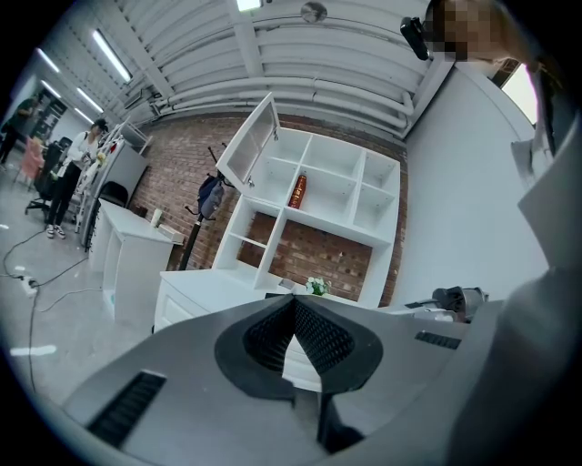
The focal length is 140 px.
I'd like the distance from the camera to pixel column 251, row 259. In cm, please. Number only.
111.5
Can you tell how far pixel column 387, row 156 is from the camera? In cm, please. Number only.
125.4
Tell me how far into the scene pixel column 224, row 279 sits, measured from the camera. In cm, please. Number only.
71.2
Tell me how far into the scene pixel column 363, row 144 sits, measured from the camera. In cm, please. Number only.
130.2
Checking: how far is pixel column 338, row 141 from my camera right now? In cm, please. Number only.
92.8
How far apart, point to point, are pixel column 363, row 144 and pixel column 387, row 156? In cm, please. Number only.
31.2
